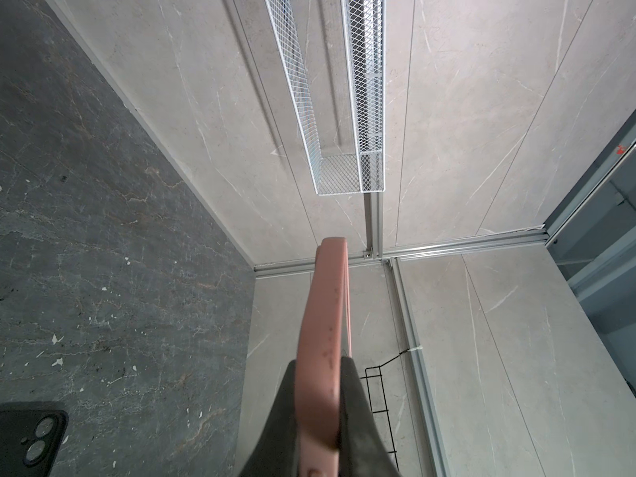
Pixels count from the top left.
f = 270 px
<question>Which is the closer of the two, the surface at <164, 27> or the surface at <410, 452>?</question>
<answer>surface at <164, 27></answer>
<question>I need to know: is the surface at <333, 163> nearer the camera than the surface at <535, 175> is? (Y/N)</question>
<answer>Y</answer>
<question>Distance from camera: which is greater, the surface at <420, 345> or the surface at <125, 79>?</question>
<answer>surface at <420, 345></answer>
